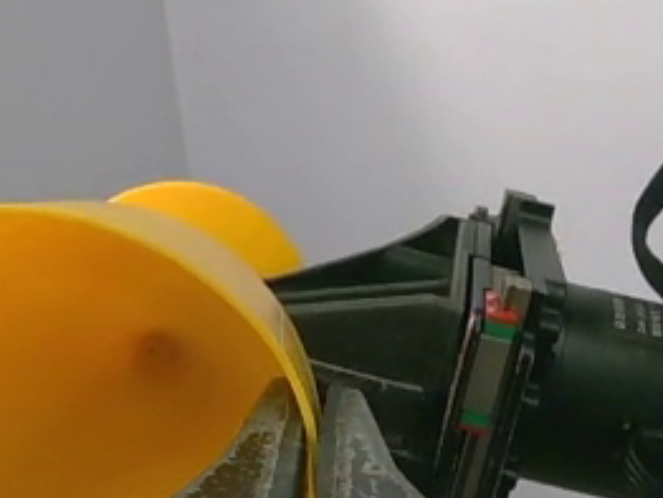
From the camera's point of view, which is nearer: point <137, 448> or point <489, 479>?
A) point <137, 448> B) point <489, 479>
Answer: A) point <137, 448>
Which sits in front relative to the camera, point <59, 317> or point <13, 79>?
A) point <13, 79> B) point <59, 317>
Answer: B) point <59, 317>
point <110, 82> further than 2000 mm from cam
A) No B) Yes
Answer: A) No
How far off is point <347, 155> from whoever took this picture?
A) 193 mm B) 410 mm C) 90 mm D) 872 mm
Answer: D) 872 mm
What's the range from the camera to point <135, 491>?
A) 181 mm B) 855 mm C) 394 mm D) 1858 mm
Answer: A) 181 mm
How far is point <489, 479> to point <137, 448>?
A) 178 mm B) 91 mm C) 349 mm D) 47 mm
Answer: B) 91 mm
